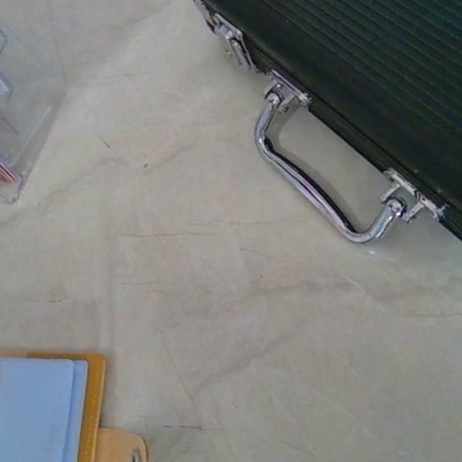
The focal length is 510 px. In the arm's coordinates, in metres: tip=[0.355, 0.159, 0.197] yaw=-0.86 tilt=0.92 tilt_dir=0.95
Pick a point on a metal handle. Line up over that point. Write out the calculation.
Metal handle: at (281, 101)
Spot straight below the gripper: (324, 426)
Error right in the picture ≈ -0.003 m
Error up in the picture ≈ 0.174 m
Picture right, in the arm's axes = (cos(yaw), sin(yaw)) = (cos(-0.86), sin(-0.86)) = (0.652, -0.758)
Picture up, in the arm's axes = (-sin(yaw), cos(yaw)) = (0.758, 0.652)
Move = error right * picture right + error up * picture up = -0.003 * (0.652, -0.758) + 0.174 * (0.758, 0.652) = (0.130, 0.116) m
New position = tip + move = (0.355, 0.159) + (0.130, 0.116) = (0.485, 0.275) m
Length of the move = sqrt(0.130^2 + 0.116^2) = 0.174 m
Lined up to begin with (within 0.02 m)? 0.174 >= 0.02, so no
